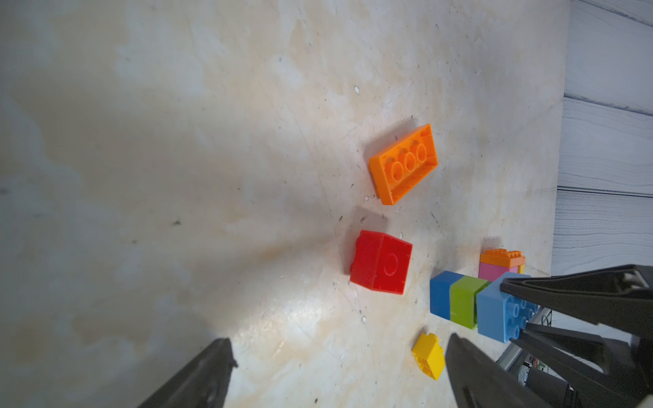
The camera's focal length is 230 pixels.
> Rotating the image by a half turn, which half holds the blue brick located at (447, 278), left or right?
Left.
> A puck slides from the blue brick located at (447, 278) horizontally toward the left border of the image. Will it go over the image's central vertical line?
Yes.
